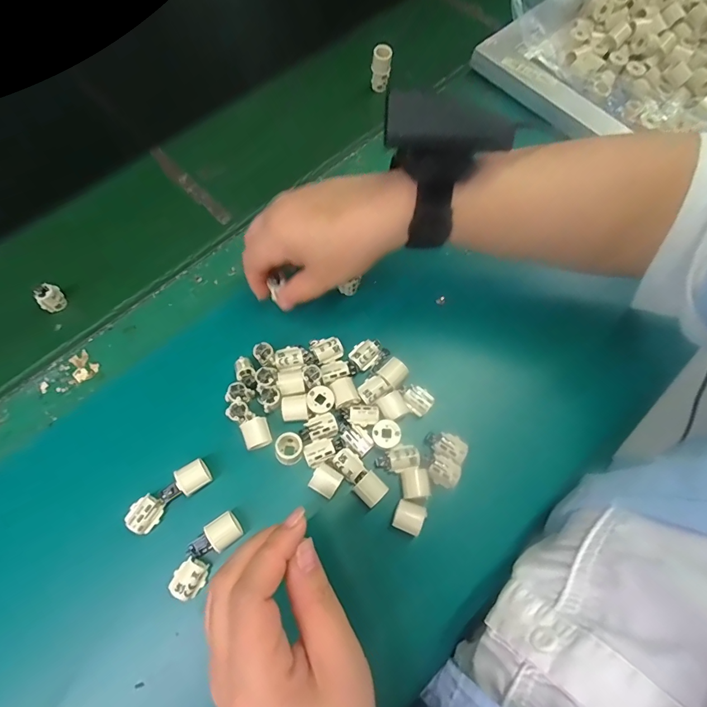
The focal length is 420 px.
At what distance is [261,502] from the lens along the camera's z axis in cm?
32.8

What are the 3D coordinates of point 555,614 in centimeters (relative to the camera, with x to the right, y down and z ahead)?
(9.3, 11.9, 19.2)

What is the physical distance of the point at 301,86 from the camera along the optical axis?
1.906ft

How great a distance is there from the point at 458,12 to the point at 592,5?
0.505ft

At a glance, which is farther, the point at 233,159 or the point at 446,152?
the point at 233,159

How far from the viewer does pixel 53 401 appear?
1.062 ft

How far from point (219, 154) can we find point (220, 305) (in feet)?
1.303

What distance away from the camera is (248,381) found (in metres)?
0.311

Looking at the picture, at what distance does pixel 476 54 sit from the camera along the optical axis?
1.459 ft

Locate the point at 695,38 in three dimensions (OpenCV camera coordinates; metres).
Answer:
(0.352, -0.323, 0.431)

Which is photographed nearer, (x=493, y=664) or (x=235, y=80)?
(x=493, y=664)

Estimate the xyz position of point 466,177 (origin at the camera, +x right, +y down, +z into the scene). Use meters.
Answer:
(0.067, -0.104, 0.247)

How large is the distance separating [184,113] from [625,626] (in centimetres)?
73.2

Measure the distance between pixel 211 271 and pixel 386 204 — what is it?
18.5cm

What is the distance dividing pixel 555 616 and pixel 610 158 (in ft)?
0.783

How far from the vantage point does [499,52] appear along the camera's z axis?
0.435m

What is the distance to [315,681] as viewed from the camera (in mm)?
181

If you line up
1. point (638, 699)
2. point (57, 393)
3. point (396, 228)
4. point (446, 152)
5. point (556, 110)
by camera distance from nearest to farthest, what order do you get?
point (638, 699) → point (446, 152) → point (396, 228) → point (57, 393) → point (556, 110)

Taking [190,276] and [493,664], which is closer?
[493,664]

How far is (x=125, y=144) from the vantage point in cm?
62.5

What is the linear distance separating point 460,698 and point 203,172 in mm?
695

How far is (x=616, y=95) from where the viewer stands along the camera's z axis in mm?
420

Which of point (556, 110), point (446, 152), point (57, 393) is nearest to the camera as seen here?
point (446, 152)
